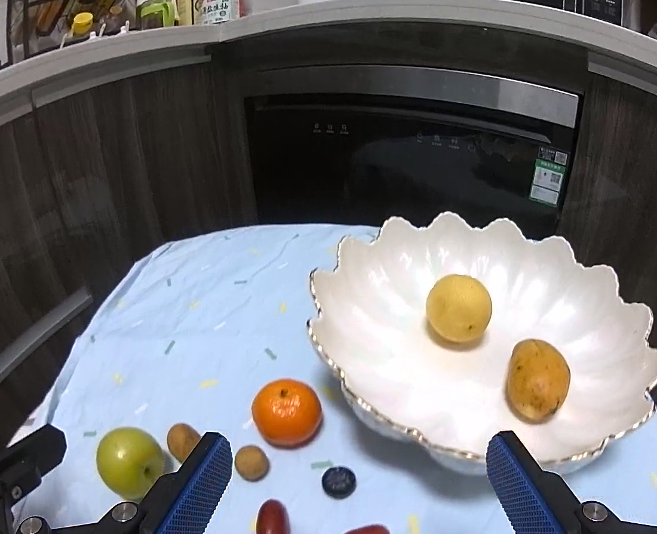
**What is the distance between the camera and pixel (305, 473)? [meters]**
0.209

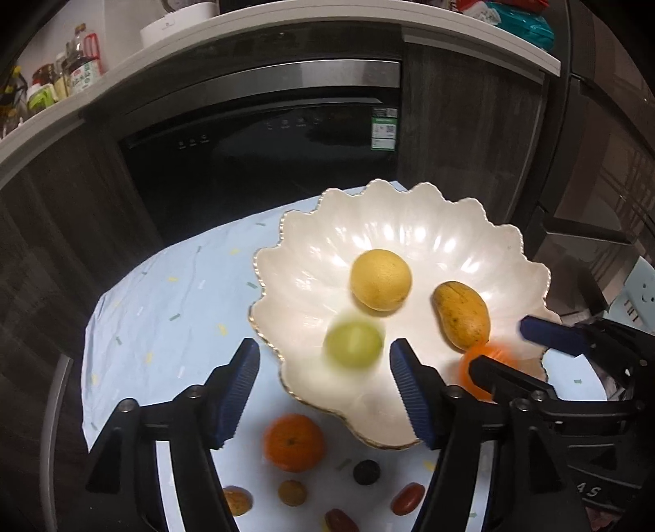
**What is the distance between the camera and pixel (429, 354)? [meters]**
0.208

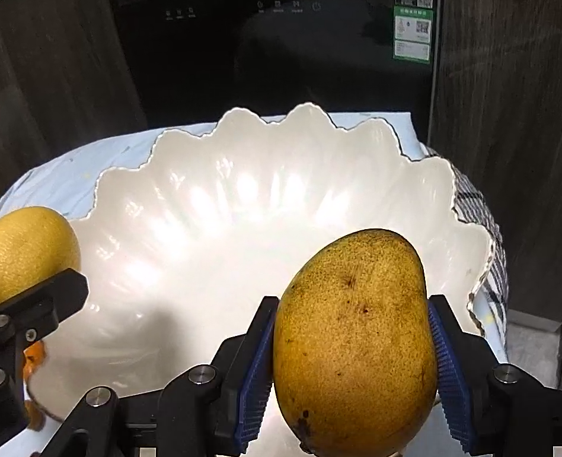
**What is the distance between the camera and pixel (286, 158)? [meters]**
0.288

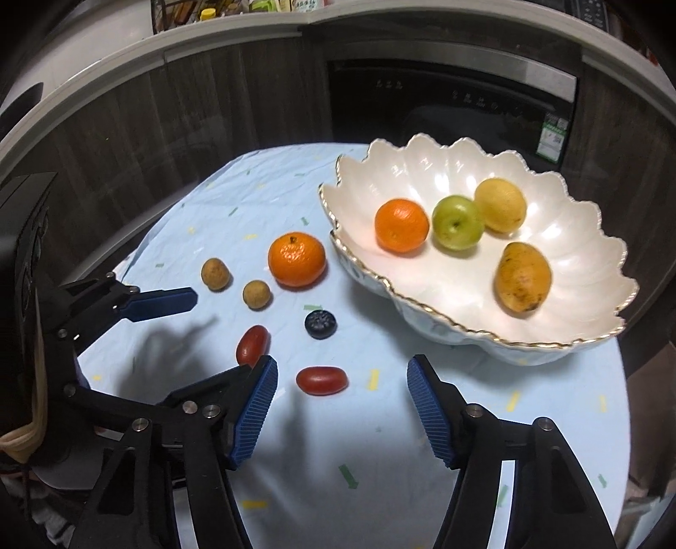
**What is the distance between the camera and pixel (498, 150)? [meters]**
0.377

